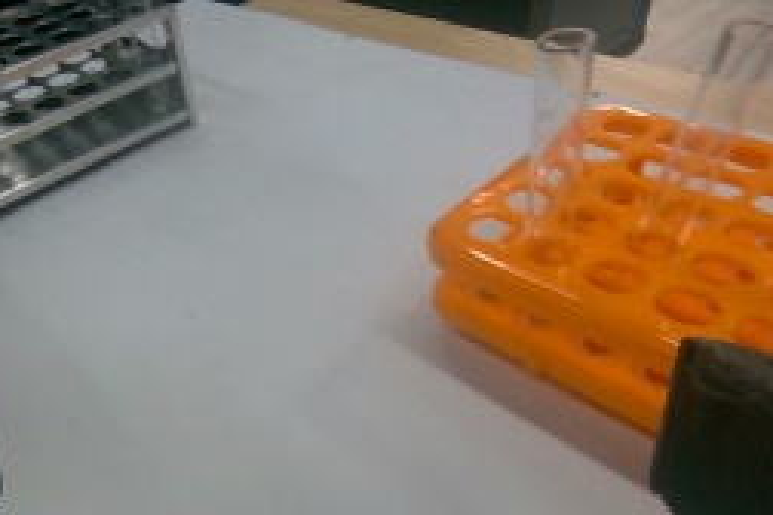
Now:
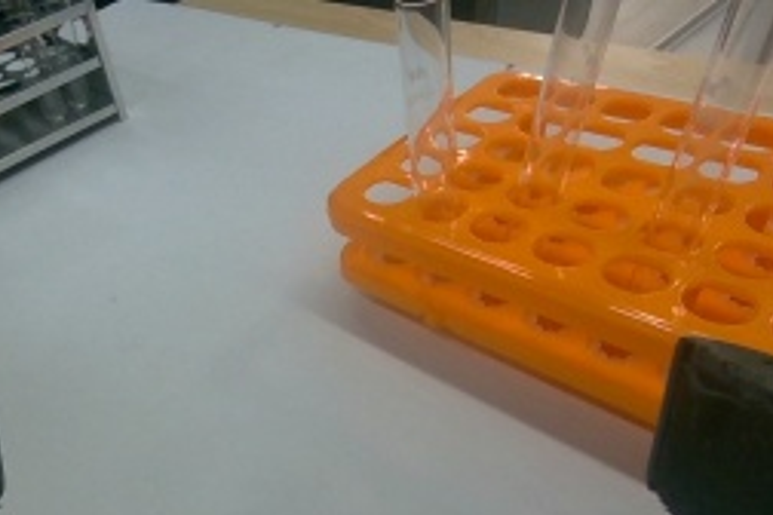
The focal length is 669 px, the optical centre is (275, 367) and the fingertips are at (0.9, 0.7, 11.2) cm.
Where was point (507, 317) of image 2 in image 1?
[614, 367]
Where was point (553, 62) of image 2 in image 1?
[694, 106]
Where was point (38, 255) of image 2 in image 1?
[110, 264]
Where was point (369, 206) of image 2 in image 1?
[473, 243]
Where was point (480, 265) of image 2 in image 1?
[583, 310]
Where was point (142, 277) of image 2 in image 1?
[218, 294]
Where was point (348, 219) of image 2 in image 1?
[447, 252]
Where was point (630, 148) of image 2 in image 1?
[750, 198]
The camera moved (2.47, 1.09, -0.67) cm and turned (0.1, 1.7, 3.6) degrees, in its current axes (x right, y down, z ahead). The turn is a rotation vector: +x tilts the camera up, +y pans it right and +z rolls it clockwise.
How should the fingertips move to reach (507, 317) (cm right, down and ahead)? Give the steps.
In image 1: (614, 367)
Lens distortion: small
Corrected for the turn = (614, 367) rotated by (-0.1, -1.7, -3.6) degrees = (589, 348)
Disparity in x = 589 - 507 = 82 px
Pixels from centre = 589 - 275 = 314 px
Depth = (focal length * move right - pixels from centre * move ahead) / disparity = (669 * 2.47 - 314 * (-0.67)) / 82 = (1652.43 - (-210.38)) / 82 = 1862.81 / 82 = 22.7 cm
Right of the camera = (x - centre x) * depth / focal length = (507 - 275) * 22.7 / 669 = 7.9 cm
Down from the camera = (y - centre y) * depth / focal length = (317 - 367) * 22.7 / 669 = -1.7 cm
From the fingertips = (right, down, depth) - fingertips = (7.9, -1.7, 22.7) - (0.9, 0.7, 11.2) = (7.0, -2.4, 11.5) cm
Between the fingers? no
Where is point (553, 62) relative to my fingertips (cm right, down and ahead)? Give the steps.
In image 1: (694, 106)
Lens distortion: small
Corrected for the turn = (694, 106) rotated by (-0.1, -1.7, -3.6) degrees = (650, 87)
Disparity in x = 650 - 553 = 97 px
Pixels from centre = 650 - 275 = 375 px
Depth = (focal length * move right - pixels from centre * move ahead) / disparity = (669 * 2.47 - 375 * (-0.67)) / 97 = (1652.43 - (-251.25)) / 97 = 1903.68 / 97 = 19.6 cm
Right of the camera = (x - centre x) * depth / focal length = (553 - 275) * 19.6 / 669 = 8.1 cm
Down from the camera = (y - centre y) * depth / focal length = (62 - 367) * 19.6 / 669 = -8.9 cm
From the fingertips = (right, down, depth) - fingertips = (8.1, -8.9, 19.6) - (0.9, 0.7, 11.2) = (7.2, -9.6, 8.4) cm
Between the fingers? no
